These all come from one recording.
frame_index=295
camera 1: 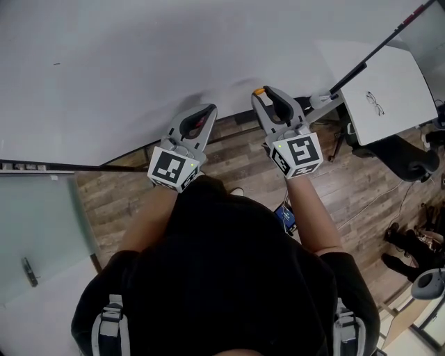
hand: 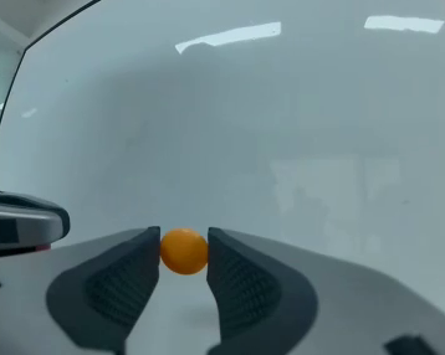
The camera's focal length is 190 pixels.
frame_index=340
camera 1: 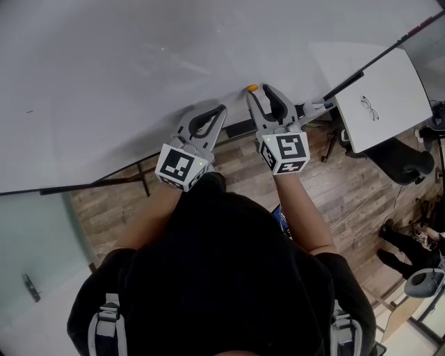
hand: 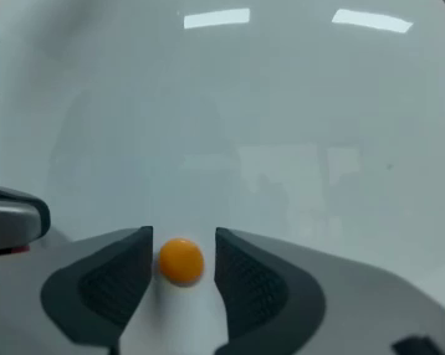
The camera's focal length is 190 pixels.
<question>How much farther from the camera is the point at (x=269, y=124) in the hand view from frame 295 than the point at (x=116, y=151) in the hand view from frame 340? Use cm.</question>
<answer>6.2</answer>
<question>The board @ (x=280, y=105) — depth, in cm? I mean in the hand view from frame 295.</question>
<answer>20.0</answer>
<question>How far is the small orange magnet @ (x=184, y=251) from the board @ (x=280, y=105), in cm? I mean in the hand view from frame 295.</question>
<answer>17.5</answer>
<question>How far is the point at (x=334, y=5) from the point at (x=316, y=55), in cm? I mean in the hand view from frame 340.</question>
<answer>8.6</answer>
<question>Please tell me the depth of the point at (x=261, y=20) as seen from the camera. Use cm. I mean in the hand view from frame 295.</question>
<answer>20.5</answer>
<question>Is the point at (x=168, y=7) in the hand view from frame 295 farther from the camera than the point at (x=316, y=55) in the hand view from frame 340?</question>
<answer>yes</answer>
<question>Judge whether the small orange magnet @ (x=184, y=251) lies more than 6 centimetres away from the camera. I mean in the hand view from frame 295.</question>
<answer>yes</answer>
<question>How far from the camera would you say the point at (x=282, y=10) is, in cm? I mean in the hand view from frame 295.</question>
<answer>19.9</answer>
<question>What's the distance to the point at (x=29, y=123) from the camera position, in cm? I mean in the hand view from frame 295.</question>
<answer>29.3</answer>
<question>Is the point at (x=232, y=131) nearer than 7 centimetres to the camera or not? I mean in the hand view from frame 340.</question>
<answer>no</answer>
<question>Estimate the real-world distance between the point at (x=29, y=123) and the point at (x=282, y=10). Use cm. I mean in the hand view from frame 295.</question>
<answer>58.1</answer>
